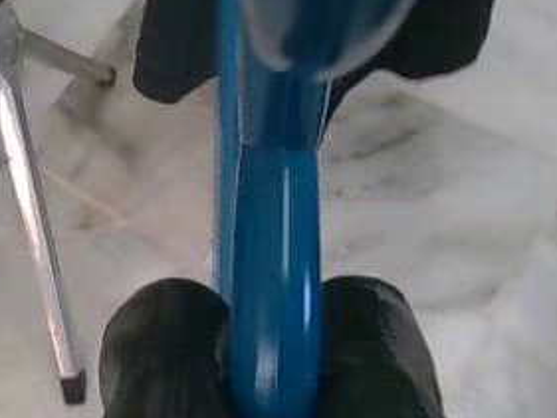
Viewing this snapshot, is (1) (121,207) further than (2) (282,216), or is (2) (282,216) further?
(1) (121,207)

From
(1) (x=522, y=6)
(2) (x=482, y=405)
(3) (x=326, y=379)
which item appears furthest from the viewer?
(1) (x=522, y=6)

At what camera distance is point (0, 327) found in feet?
2.732

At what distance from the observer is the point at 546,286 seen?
2.755ft

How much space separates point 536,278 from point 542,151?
16.1 centimetres

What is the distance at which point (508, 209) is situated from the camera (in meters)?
0.891

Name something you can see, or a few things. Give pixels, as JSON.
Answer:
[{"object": "blue plastic hanger", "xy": [274, 214]}]

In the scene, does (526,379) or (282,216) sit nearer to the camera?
(282,216)

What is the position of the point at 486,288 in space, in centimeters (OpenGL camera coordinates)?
(21.0, -8.3, -84.0)

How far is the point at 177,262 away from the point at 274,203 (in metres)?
0.797

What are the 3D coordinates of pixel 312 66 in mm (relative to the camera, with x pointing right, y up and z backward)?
(3, 12, -73)

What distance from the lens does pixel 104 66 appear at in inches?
37.79

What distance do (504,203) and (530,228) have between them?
0.131ft

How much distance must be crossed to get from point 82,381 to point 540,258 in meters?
0.488

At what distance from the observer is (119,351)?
0.079 metres

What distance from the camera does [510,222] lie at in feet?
2.893

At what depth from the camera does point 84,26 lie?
1052 millimetres

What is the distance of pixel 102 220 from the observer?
35.29 inches
